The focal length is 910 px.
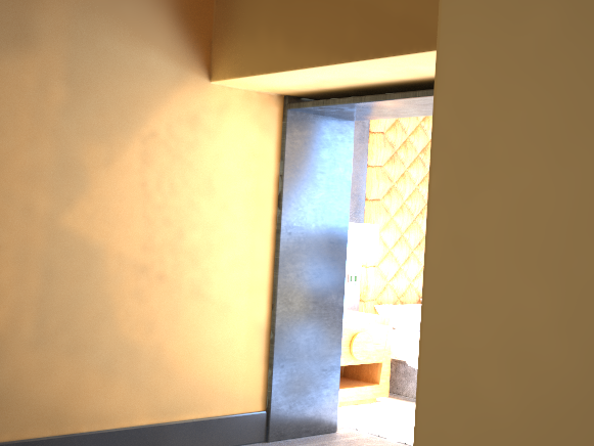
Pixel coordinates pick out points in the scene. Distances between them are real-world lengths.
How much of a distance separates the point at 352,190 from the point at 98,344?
3.26 m

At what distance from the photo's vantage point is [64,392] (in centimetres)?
492

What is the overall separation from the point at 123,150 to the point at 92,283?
2.45 feet

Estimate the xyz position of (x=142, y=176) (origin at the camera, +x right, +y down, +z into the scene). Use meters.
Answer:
(-0.86, -0.26, 5.17)

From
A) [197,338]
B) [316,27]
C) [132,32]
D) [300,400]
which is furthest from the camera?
[300,400]

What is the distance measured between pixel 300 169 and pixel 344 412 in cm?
200

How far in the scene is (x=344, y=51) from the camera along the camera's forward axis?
178 inches

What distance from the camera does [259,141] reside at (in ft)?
18.6

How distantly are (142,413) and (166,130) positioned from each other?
1.62 meters

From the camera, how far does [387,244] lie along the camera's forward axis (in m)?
8.01

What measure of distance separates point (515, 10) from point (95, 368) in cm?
457

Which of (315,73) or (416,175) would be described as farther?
(416,175)

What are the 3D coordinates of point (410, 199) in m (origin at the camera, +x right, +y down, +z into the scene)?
(1.03, -0.21, 8.16)

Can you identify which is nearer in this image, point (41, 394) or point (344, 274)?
point (41, 394)

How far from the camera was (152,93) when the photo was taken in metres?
5.20

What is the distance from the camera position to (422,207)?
27.1 feet

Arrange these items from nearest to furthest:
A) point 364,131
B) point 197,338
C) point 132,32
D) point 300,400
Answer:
1. point 132,32
2. point 197,338
3. point 300,400
4. point 364,131

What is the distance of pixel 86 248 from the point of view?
497 cm

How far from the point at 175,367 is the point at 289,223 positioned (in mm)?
1163

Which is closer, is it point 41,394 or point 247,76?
point 41,394

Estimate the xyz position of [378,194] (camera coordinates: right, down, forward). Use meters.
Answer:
(0.72, -0.25, 7.89)

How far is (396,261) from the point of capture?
26.5 feet

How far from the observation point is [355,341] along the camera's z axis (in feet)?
22.7
